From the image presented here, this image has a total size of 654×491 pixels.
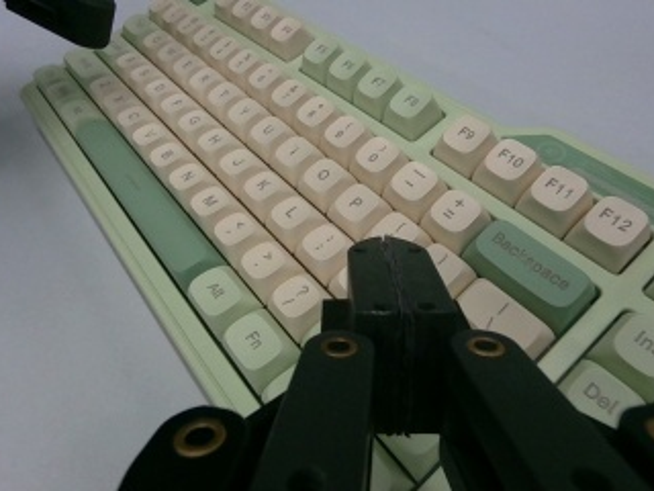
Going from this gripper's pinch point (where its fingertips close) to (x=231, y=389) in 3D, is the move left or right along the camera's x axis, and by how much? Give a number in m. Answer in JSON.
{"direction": "left", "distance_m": 0.041}

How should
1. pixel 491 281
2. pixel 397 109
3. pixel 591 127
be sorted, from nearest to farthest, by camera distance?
pixel 491 281
pixel 397 109
pixel 591 127

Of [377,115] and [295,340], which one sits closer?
[295,340]

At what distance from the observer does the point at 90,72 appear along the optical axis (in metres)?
0.243

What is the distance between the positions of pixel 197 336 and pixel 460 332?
0.097 meters

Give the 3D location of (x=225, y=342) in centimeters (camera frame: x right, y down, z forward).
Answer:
(-3.1, 3.0, 13.8)

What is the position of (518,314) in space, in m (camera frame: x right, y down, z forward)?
(0.054, 0.019, 0.122)

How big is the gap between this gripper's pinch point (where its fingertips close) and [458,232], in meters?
0.041

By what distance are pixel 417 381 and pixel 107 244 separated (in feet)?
0.582

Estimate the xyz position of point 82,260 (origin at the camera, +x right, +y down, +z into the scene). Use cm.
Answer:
(-11.0, 0.7, 20.4)

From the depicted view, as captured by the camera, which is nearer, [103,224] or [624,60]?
[103,224]

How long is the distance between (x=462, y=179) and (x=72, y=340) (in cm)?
16.4

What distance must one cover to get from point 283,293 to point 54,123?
17.1 cm

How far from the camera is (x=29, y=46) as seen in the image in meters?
0.340

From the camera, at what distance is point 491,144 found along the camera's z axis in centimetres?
15.4

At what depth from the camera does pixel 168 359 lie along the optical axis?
168mm

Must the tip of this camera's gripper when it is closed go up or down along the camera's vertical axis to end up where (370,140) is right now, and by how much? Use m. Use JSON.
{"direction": "up", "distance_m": 0.047}

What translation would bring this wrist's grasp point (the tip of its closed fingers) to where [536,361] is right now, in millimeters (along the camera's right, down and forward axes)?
(45, 26, 9)

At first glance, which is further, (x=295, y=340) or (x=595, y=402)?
(x=295, y=340)

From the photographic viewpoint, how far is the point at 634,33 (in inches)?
9.15

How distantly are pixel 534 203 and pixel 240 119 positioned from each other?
12.5cm

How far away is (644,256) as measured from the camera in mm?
128

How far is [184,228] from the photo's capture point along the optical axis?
16.7cm

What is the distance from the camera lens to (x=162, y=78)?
0.742 ft

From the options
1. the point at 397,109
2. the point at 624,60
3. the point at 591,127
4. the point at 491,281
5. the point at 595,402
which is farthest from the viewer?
the point at 624,60

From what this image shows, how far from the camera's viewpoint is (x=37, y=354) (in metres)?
0.179
